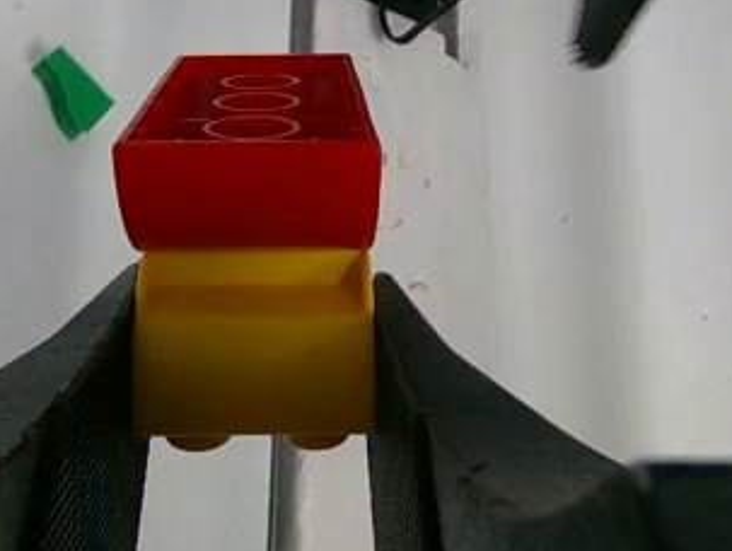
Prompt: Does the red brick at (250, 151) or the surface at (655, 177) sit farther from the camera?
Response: surface at (655, 177)

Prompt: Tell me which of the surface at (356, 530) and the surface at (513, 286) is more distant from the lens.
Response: surface at (513, 286)

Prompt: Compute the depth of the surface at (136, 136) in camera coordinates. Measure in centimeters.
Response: 11.3

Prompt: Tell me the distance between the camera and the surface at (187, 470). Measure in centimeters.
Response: 39.3

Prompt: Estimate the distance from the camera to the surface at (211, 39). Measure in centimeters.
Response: 42.8

